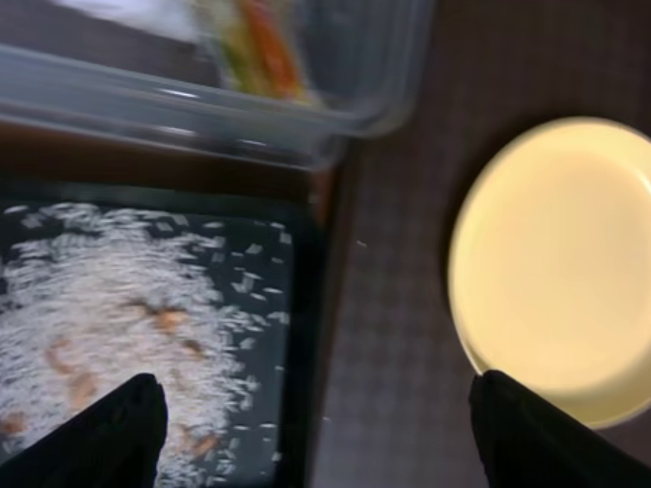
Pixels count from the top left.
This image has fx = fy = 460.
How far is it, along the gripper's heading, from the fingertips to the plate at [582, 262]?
Roughly 19.1 centimeters.
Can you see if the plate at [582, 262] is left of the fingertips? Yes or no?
No.
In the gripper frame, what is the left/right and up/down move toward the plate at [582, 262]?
Right by 17.5 centimeters, then down by 7.7 centimeters.
